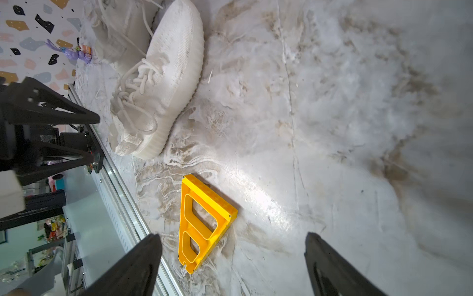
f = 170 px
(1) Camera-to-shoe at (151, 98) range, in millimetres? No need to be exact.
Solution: 235 mm
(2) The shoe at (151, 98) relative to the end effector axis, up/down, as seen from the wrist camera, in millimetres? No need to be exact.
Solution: up by 41 mm
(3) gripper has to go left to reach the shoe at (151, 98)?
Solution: yes
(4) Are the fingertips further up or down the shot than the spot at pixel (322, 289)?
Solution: up
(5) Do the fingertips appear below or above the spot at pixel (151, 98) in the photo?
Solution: below
